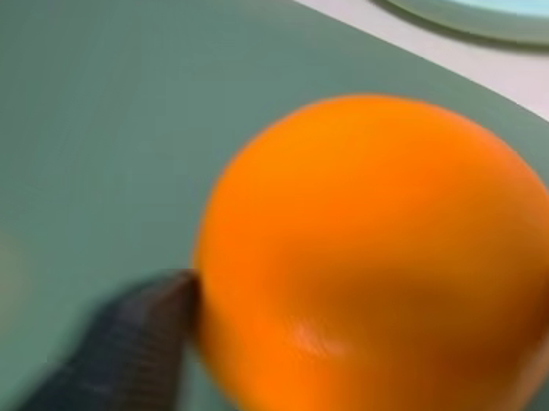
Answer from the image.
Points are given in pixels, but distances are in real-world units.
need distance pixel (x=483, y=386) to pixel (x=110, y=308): about 0.055 meters
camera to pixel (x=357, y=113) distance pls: about 0.104 meters
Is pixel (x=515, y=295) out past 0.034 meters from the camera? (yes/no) yes
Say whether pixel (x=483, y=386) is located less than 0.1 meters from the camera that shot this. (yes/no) yes
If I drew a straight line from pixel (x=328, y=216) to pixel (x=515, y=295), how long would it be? about 0.031 meters
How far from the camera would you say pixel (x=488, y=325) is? about 0.083 meters
